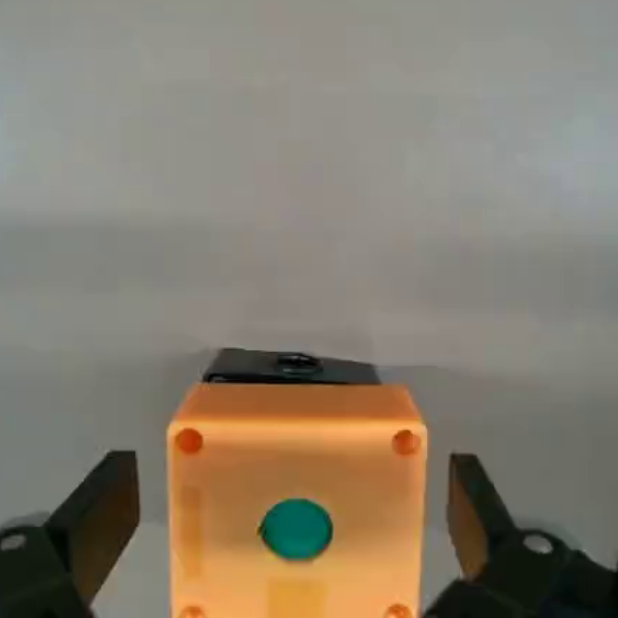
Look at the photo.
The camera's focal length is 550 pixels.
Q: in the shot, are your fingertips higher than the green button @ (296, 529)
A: yes
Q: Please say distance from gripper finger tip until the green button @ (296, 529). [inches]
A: 0.8
